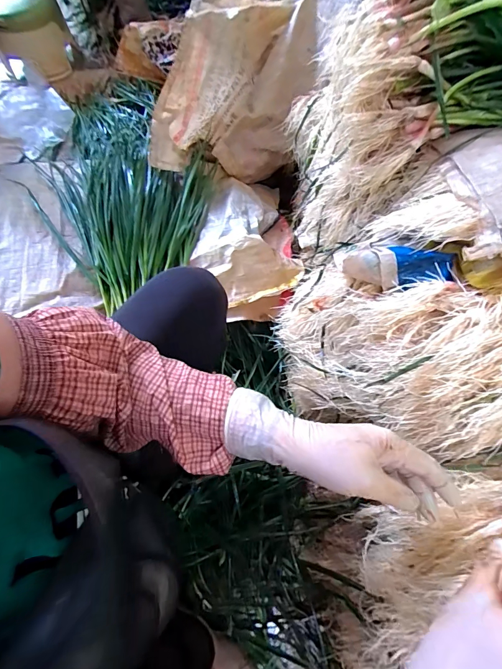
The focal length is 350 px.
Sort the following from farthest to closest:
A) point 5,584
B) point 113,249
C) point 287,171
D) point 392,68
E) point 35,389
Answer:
point 287,171 → point 113,249 → point 392,68 → point 35,389 → point 5,584

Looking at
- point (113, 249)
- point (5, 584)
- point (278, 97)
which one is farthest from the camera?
point (278, 97)

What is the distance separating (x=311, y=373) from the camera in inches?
22.62

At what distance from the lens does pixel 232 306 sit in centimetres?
74.0

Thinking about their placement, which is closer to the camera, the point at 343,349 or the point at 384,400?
the point at 384,400

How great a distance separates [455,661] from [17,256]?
36.23 inches

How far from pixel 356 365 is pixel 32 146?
3.659 feet

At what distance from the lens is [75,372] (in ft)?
0.92

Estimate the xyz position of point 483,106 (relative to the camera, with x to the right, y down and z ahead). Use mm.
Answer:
(305, -300, 453)

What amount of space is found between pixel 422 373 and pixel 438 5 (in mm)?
435

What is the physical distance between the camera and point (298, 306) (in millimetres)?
619

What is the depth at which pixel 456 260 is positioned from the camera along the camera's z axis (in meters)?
0.44

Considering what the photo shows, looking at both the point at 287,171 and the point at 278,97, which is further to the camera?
the point at 287,171

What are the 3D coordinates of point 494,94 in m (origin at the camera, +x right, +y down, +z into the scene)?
(0.316, -0.312, 0.448)

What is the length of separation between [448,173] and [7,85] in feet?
4.55

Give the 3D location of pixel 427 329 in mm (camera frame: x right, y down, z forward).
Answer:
(198, -7, 395)

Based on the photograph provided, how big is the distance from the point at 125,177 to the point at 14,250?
11.75 inches

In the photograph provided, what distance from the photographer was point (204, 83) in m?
0.79

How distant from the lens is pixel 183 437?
1.103ft

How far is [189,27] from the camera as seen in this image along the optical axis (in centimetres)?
73.5

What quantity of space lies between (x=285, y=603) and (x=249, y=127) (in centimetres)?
104.9

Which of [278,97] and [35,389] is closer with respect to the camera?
[35,389]

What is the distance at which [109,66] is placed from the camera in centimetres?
113.6
